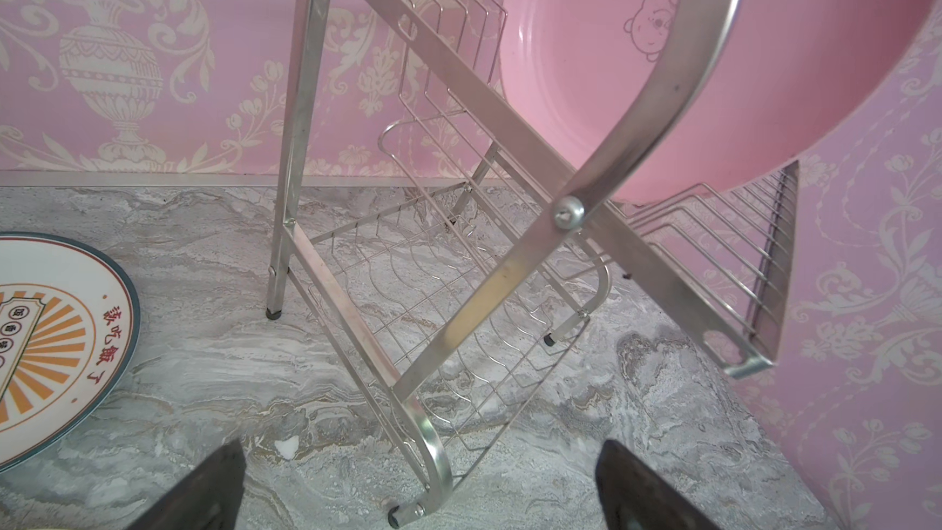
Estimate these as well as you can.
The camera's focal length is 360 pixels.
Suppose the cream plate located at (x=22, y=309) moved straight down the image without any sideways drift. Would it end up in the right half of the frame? no
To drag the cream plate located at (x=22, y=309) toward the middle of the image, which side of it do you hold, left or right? right
